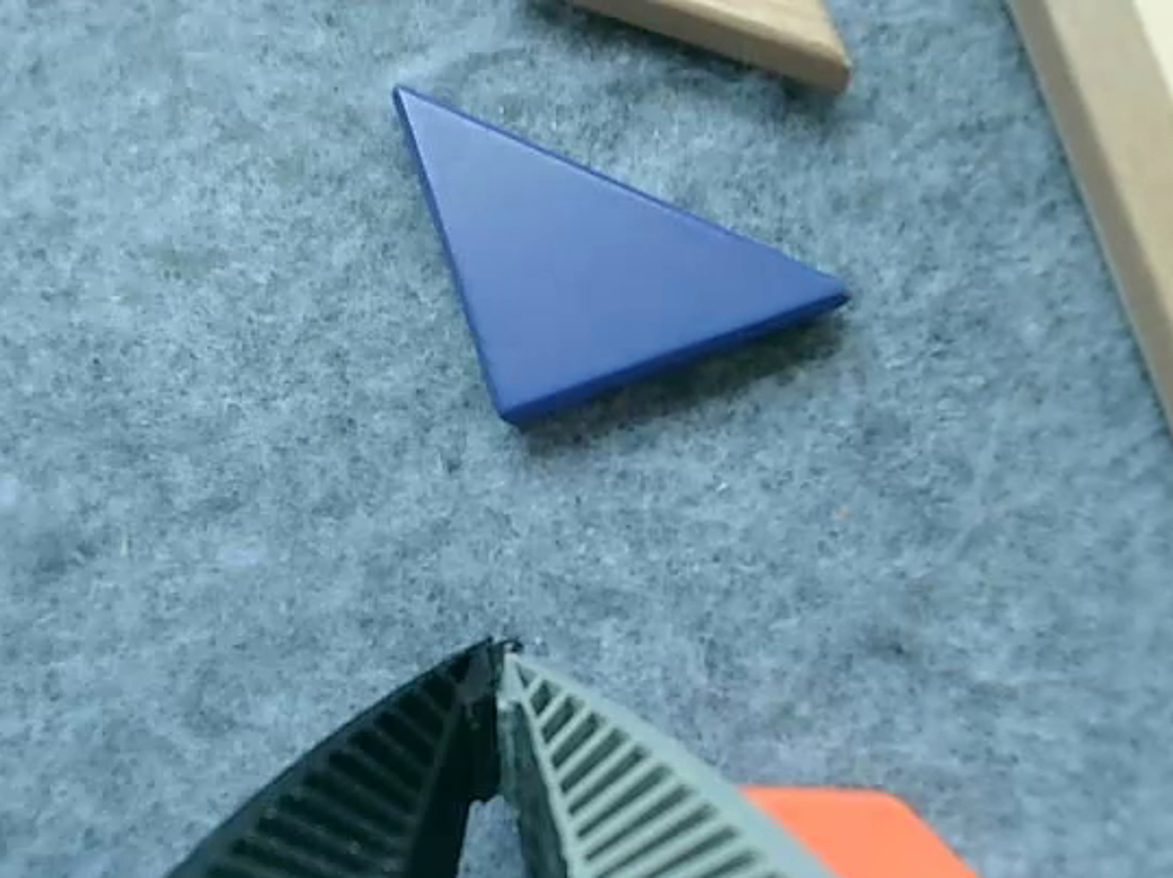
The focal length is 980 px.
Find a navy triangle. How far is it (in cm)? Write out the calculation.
Location: (587, 275)
Edges: (520, 423), (624, 186)
Size in the image = sqrt((624 - 520)**2 + (423 - 186)**2) = 259 px
True size ~ 3.3 cm
Distance = focal length * true size / size in the image = 980 * 3.3 / 259 = 12.5 cm
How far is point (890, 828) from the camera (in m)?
0.116
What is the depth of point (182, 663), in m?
0.138
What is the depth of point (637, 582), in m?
0.131
